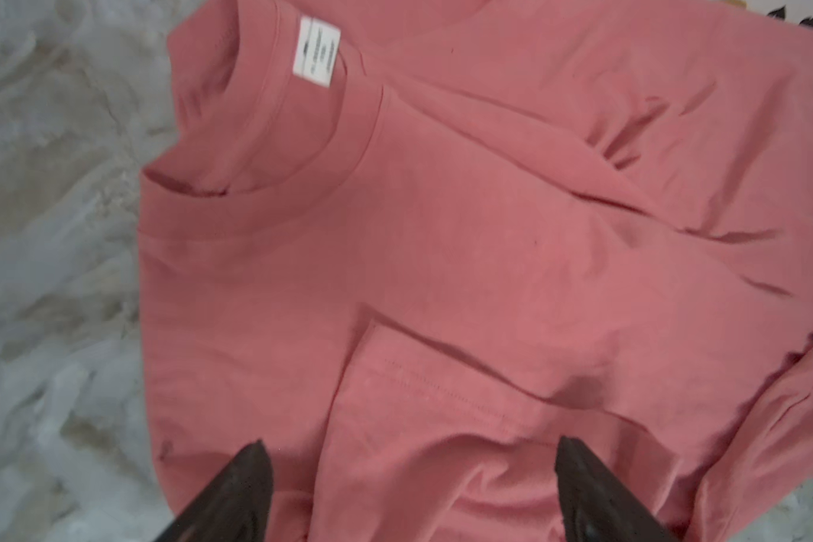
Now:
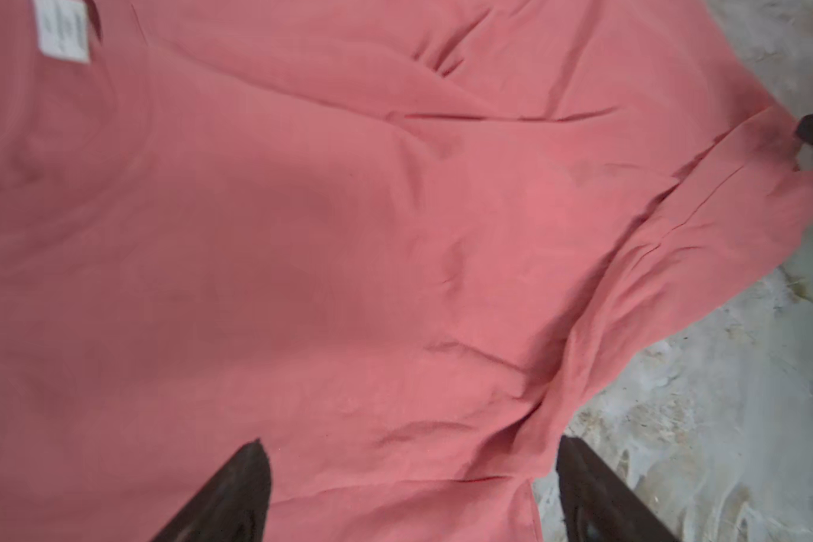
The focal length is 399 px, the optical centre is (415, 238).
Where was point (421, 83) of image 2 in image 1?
[595, 169]
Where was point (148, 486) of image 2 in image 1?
[312, 513]
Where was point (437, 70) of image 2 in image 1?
[609, 159]
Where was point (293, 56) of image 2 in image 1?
[482, 115]
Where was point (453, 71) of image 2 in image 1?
[627, 164]
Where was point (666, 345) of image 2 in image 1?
[794, 500]
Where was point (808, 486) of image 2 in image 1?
out of view
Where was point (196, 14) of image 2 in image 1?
[405, 59]
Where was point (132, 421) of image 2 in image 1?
[306, 445]
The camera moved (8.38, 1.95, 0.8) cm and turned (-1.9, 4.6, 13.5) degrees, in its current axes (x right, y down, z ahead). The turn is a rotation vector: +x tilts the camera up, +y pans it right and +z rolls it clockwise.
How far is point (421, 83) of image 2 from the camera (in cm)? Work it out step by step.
Same point in image 1: (595, 169)
Lens distortion: small, but non-square pixels can throw off triangulation
Depth by eye ~ 28.4 cm
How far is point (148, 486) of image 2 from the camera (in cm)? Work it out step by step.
Same point in image 1: (312, 513)
Lens distortion: small, but non-square pixels can throw off triangulation
Depth by eye ~ 17.5 cm
